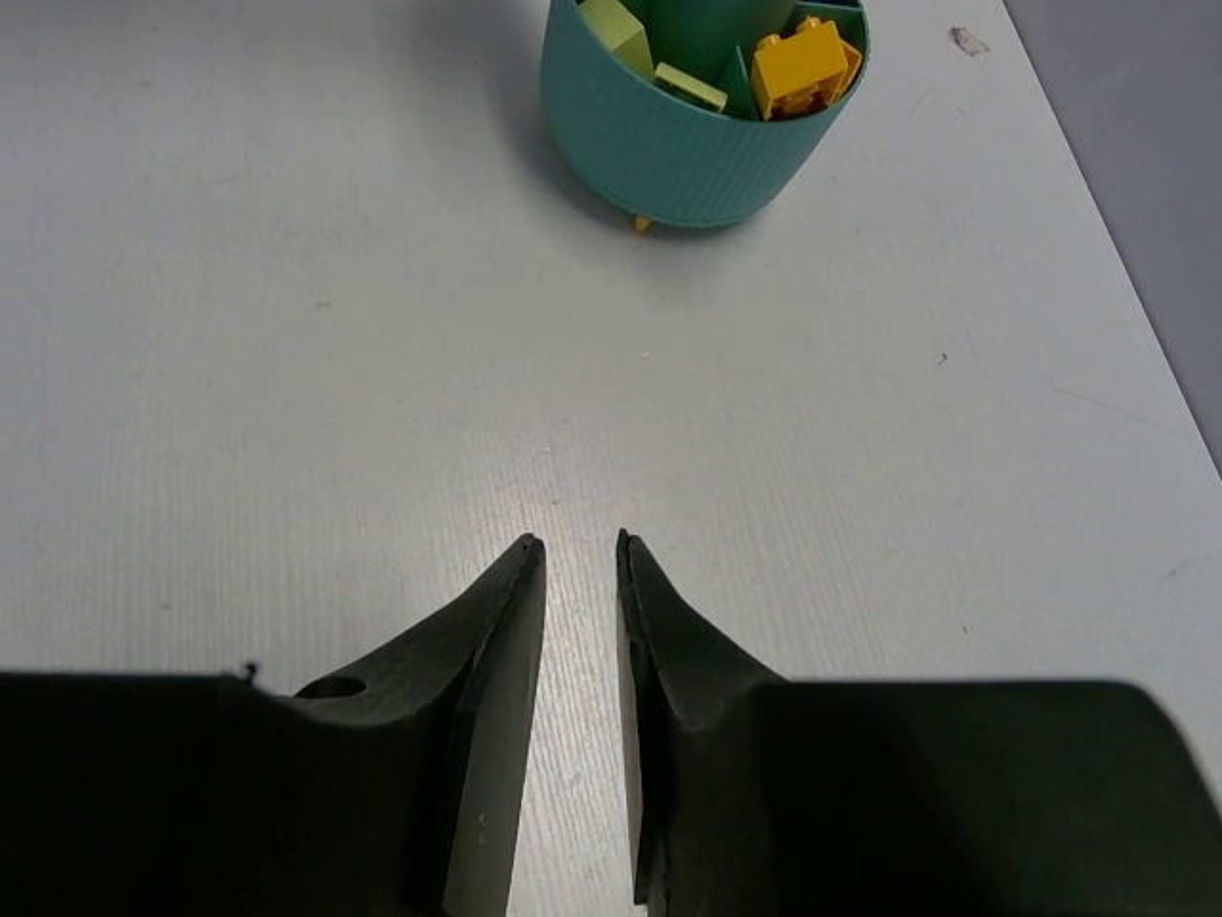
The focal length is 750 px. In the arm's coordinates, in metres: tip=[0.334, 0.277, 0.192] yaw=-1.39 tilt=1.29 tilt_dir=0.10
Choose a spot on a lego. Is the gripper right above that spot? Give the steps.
Lego: at (791, 67)
Going straight down, the gripper lands at: (479, 664)
Error right in the image ≈ 0.087 m
Error up in the image ≈ 0.211 m
Image right, in the arm's axes = (cos(yaw), sin(yaw)) = (cos(-1.39), sin(-1.39)) = (0.180, -0.984)
Image up, in the arm's axes = (-sin(yaw), cos(yaw)) = (0.984, 0.180)
Move = error right · image right + error up · image up = 0.087 · (0.180, -0.984) + 0.211 · (0.984, 0.180) = (0.223, -0.048) m
Target = tip + move = (0.334, 0.277) + (0.223, -0.048) = (0.557, 0.229) m
Distance to move = √(0.223² + (-0.048)²) = 0.228 m
Lined up (within 0.02 m)? 0.228 ≥ 0.02, so no
